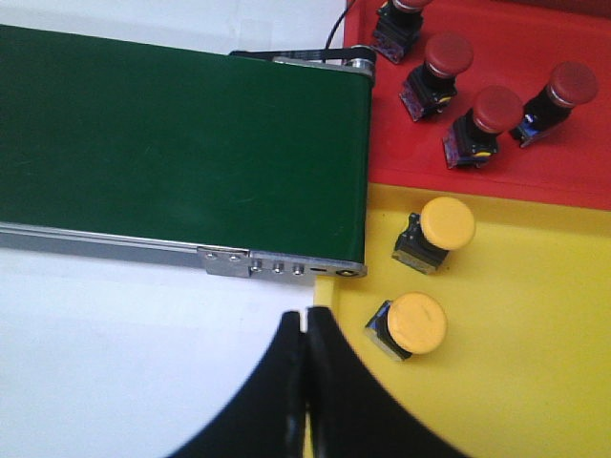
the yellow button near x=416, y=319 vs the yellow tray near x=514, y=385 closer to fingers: the yellow button
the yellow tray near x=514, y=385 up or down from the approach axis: down
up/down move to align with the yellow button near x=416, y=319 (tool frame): down: 9.3 cm
